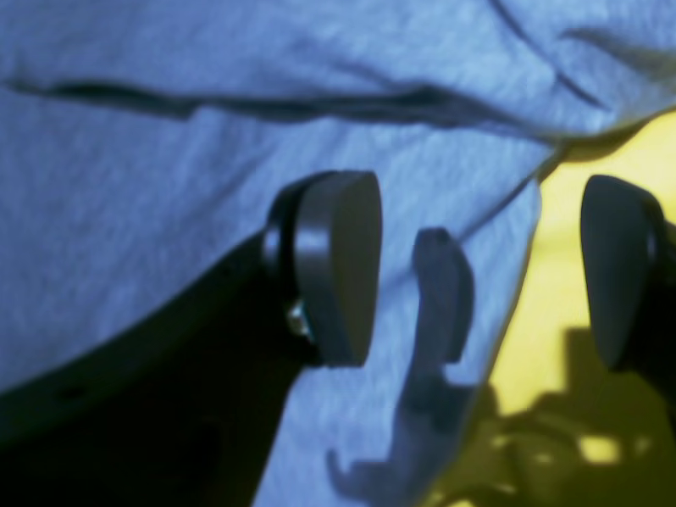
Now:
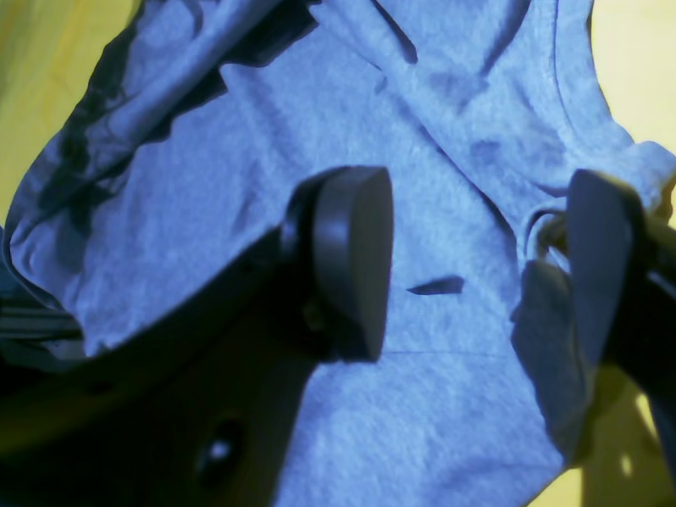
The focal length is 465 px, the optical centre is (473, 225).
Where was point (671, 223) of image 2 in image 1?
out of view
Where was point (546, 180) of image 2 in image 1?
hidden
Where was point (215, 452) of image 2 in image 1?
on the gripper
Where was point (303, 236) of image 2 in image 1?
on the gripper
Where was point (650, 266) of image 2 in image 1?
on the gripper
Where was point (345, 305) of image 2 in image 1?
on the gripper
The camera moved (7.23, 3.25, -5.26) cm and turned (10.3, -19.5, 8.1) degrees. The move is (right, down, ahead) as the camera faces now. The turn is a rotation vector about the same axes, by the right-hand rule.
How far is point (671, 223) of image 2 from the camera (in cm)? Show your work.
Match in image 1: out of view, so can't triangulate
Estimated depth ≈ 19.9 cm
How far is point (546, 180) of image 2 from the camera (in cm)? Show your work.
Match in image 1: hidden, so can't triangulate
Estimated depth ≈ 21.2 cm
